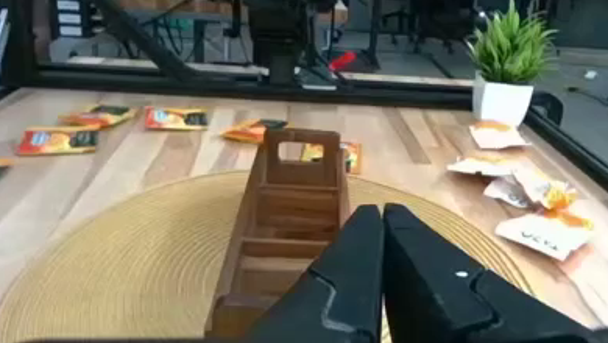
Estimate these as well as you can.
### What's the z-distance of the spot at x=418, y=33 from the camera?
It's roughly 150.5 inches from the lens.

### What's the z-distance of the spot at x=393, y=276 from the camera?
It's roughly 3.5 inches from the lens.

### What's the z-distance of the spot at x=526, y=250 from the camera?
It's roughly 15.9 inches from the lens.

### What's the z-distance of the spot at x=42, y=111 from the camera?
It's roughly 25.3 inches from the lens.

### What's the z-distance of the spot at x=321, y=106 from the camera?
It's roughly 28.2 inches from the lens.

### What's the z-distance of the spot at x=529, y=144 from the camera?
It's roughly 24.2 inches from the lens.

